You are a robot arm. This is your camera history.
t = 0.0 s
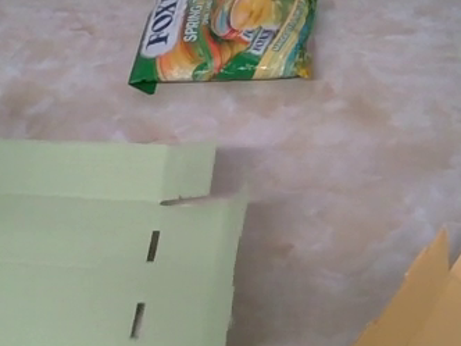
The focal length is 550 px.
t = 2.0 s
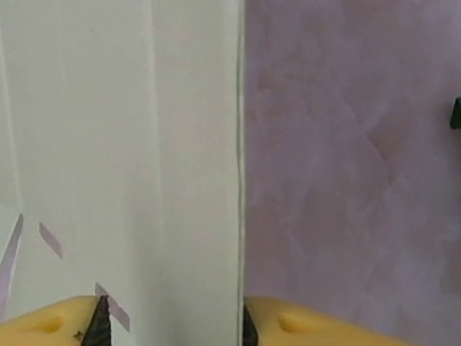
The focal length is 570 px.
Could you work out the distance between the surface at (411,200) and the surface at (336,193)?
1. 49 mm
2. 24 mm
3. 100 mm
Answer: 1
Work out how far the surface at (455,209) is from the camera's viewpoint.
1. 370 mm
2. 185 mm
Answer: 1
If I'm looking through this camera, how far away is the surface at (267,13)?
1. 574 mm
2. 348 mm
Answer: 2
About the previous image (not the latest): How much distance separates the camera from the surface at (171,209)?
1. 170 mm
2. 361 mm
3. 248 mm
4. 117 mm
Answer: 2
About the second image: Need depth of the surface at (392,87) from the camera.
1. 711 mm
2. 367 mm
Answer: 2
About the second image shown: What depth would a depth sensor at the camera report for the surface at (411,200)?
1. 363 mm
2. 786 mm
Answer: 1
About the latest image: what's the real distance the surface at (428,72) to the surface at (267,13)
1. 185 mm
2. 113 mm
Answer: 2
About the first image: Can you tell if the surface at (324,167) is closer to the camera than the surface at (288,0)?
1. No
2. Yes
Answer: 2
